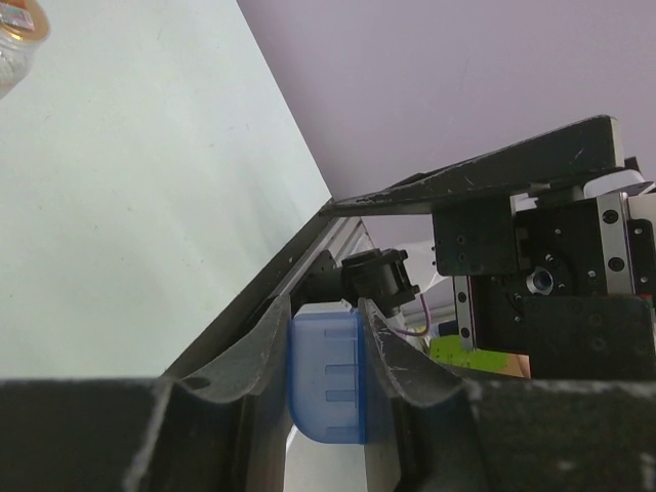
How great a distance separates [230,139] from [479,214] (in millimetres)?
405

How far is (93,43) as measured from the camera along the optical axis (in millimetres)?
383

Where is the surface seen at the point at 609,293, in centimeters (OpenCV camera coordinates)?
(12.1, 1.9, 17.2)

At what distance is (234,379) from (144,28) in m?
0.506

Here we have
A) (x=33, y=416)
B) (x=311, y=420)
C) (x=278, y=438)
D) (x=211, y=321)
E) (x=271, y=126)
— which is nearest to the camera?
(x=33, y=416)

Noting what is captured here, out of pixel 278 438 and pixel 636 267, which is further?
pixel 636 267

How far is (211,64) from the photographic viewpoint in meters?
0.551

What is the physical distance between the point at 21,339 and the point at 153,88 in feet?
0.965

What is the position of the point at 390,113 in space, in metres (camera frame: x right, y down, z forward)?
(0.108, -0.252, 0.739)

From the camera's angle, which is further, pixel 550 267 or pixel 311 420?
pixel 550 267

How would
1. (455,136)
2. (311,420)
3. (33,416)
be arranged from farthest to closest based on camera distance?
(455,136), (311,420), (33,416)

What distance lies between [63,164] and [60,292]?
107 mm

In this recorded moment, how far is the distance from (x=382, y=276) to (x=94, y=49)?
0.386 metres

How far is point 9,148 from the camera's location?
11.40 inches

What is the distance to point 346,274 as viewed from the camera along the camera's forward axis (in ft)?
1.750

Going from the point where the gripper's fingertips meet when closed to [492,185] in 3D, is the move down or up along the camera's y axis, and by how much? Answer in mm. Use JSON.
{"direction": "up", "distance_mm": 46}

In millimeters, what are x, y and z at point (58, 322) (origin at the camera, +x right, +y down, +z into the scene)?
(-194, 52, 283)

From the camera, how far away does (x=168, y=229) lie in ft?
1.301

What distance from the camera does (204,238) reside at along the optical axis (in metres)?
0.437

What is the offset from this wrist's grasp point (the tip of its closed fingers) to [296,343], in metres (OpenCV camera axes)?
(-0.008, 0.010, -0.032)

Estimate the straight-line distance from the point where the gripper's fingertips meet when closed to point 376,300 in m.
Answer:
0.355

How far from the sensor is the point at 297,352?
0.116 metres

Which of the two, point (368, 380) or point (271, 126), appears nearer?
point (368, 380)

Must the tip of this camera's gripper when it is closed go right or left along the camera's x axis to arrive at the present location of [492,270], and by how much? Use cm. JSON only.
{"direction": "right", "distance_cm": 8.5}

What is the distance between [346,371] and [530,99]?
70.6 centimetres

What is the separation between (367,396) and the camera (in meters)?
0.099

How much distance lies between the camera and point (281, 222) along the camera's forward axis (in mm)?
585
